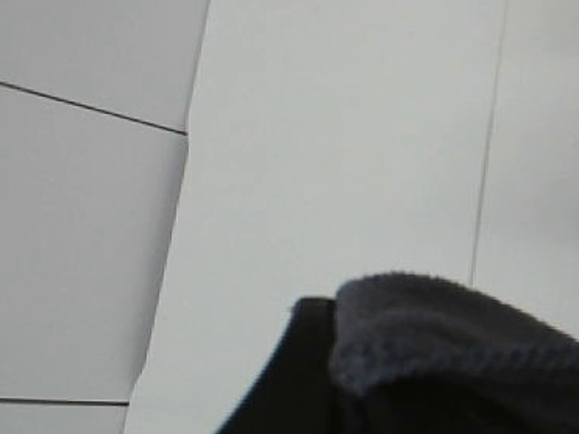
How far does the camera sit from the surface at (184, 409)? Use m.
=> About 1.043 m from the camera.
How far does the camera sit from the surface at (248, 71)? Use m.
=> About 1.070 m from the camera.
How far does the camera sit from the surface at (170, 280)? Use m.
=> About 1.142 m from the camera.
How far does the camera sit from the surface at (85, 167)? Use m.
=> About 1.101 m from the camera.
